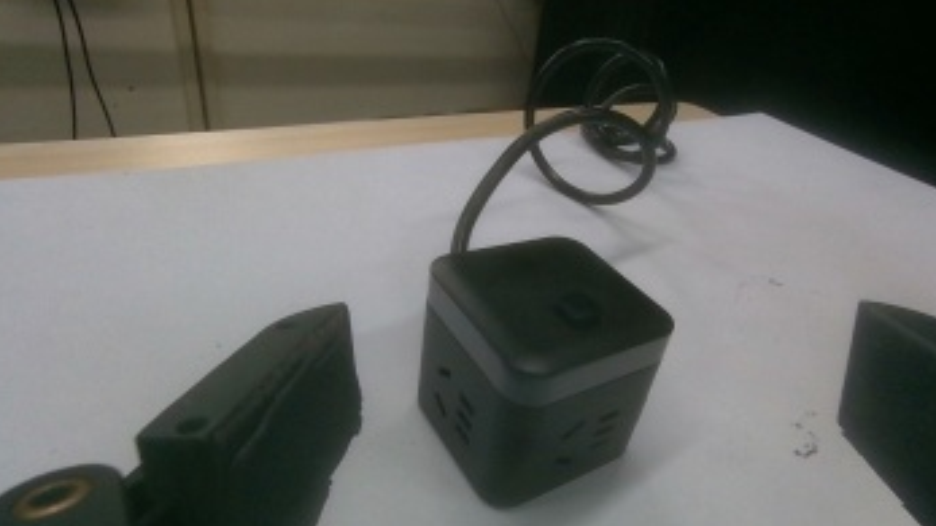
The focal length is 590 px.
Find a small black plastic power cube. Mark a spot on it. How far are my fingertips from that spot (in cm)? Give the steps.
Where the fingertips would meet: pixel (592, 333), depth ≈ 11.4 cm
Small black plastic power cube: pixel (543, 333), depth ≈ 15.9 cm
Ahead = object depth − fingertip depth = 15.9 − 11.4 = 4.5 cm
Right of the fingertips ≈ -0.9 cm
Down from the fingertips ≈ 0.3 cm
Distance = √(ahead² + right² + down²) = √(4.5² + (-0.9)² + 0.3²) = 4.6 cm
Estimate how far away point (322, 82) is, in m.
1.441
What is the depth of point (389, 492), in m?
0.176
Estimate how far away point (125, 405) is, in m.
0.185
